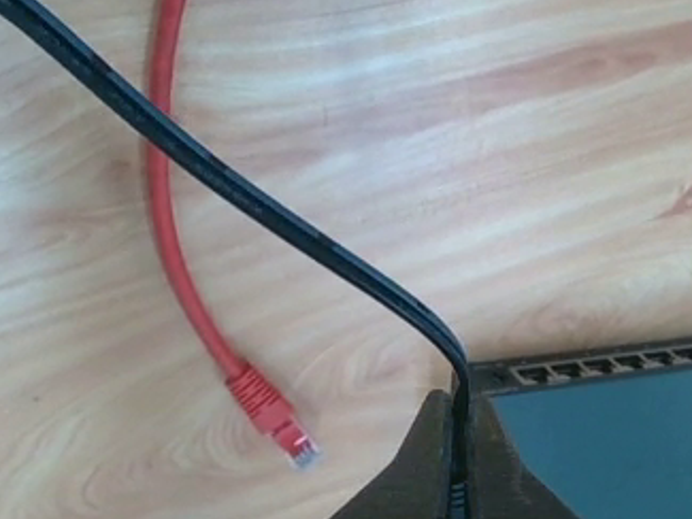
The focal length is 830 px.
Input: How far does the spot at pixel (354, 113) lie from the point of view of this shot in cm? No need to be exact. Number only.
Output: 26
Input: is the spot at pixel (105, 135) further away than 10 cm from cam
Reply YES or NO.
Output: YES
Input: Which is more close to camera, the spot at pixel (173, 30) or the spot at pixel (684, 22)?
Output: spot at pixel (173, 30)
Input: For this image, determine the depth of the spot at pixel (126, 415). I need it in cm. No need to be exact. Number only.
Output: 28
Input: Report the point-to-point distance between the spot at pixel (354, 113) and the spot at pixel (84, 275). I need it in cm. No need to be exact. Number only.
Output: 10
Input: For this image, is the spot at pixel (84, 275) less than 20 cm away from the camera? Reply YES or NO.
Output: NO
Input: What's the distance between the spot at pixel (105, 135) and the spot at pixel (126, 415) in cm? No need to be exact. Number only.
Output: 9
